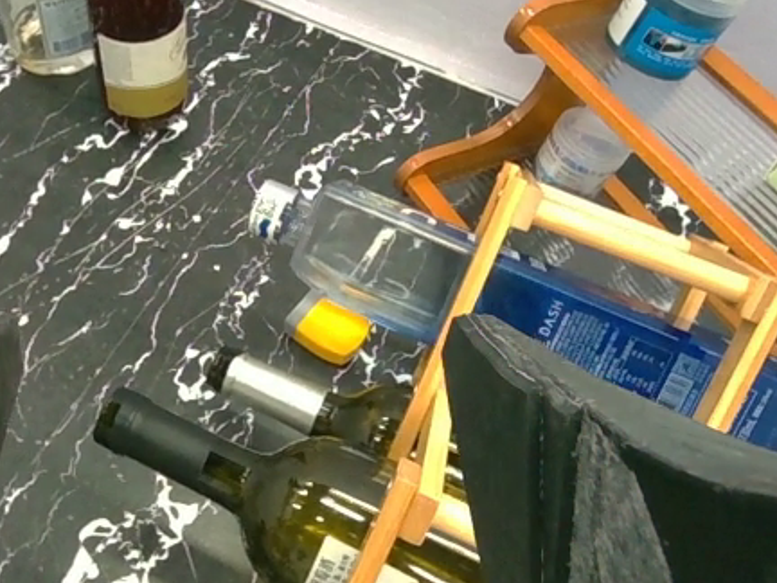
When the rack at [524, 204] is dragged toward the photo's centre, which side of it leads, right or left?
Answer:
Left.
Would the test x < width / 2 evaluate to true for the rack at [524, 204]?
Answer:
No.
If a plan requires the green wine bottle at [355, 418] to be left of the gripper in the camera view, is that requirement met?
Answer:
No.
